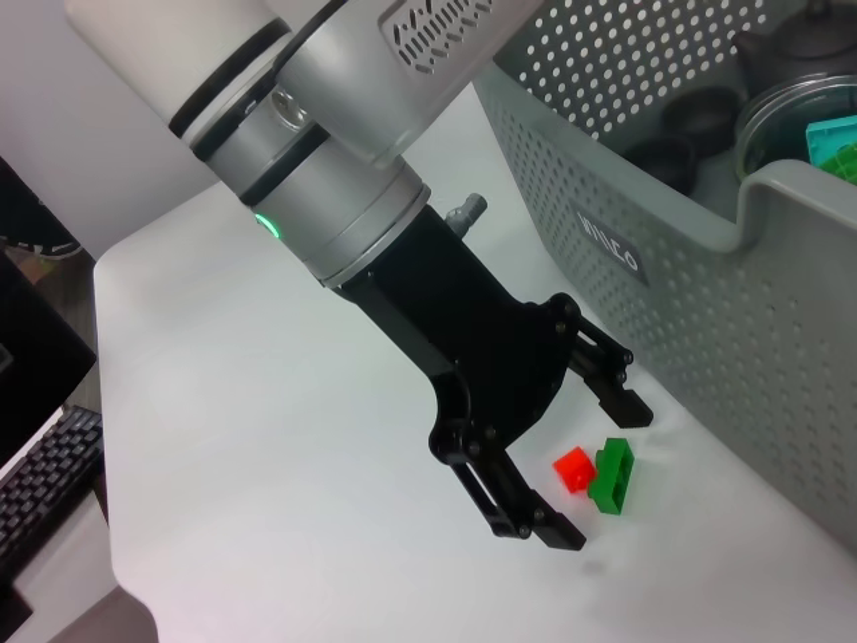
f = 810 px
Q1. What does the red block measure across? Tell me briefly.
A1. About 17 millimeters across.

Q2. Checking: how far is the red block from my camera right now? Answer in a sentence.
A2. It's 367 millimeters away.

